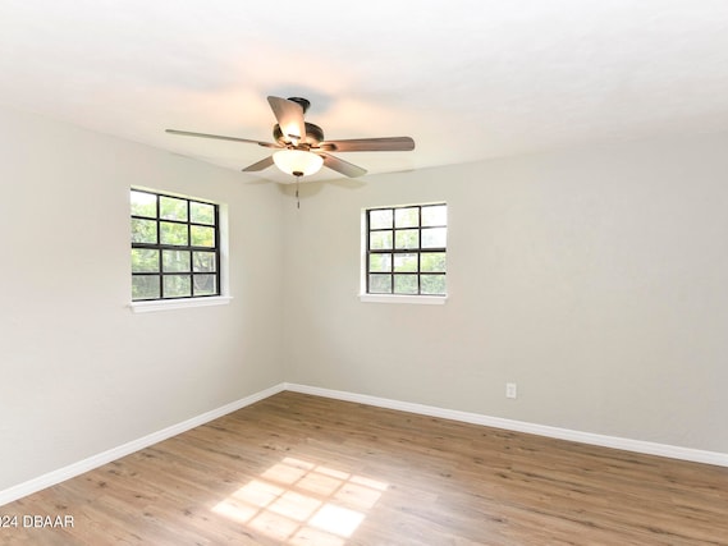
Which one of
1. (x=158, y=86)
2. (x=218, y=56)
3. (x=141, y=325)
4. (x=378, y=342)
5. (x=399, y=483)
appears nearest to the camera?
(x=218, y=56)

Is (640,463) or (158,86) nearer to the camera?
(158,86)

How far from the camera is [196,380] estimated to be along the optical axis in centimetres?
363

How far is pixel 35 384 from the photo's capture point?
8.49 feet

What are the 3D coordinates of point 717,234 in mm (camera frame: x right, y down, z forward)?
(2528, -275, 2670)

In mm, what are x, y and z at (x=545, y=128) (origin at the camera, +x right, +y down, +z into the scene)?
(1281, -1016, 2679)

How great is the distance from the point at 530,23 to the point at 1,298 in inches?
126

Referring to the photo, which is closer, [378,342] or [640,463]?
[640,463]

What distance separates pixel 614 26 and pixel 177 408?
391 centimetres

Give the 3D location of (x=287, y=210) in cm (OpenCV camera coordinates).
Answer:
(-88, -73, 455)

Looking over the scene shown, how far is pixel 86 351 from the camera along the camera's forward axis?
9.29 ft

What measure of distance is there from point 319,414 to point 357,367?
0.63m

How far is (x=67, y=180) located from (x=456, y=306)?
10.4 feet

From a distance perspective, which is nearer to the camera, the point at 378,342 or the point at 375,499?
the point at 375,499

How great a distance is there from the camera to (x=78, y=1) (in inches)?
58.3

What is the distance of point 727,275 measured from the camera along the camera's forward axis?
8.69 ft

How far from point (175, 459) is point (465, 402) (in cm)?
245

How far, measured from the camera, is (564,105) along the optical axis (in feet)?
7.49

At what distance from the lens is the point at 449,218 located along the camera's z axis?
3647mm

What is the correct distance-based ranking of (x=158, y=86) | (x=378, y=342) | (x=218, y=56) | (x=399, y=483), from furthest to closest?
1. (x=378, y=342)
2. (x=399, y=483)
3. (x=158, y=86)
4. (x=218, y=56)

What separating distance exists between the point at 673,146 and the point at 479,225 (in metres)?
1.53

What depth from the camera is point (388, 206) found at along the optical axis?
3975 millimetres

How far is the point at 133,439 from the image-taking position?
3110mm
